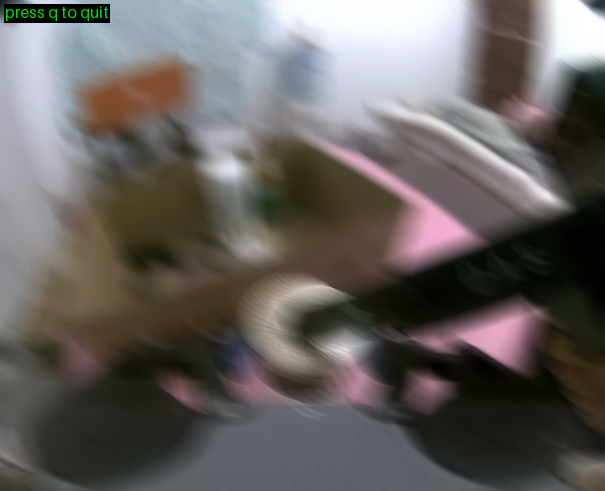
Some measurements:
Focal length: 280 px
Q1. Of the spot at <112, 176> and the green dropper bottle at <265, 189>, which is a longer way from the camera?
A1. spot at <112, 176>

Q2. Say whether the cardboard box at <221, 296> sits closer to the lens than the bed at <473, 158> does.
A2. Yes

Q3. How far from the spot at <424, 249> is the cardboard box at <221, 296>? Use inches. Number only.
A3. 11.4

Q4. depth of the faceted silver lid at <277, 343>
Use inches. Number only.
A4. 4.8

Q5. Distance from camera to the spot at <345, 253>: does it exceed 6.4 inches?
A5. Yes

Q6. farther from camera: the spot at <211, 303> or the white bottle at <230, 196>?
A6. white bottle at <230, 196>

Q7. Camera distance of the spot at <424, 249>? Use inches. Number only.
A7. 14.7

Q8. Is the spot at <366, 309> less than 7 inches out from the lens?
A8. Yes

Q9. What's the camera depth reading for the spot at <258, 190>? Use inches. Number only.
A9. 15.2

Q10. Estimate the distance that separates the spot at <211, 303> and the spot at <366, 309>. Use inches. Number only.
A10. 5.6

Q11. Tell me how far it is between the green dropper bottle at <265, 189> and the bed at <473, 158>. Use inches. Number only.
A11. 20.8

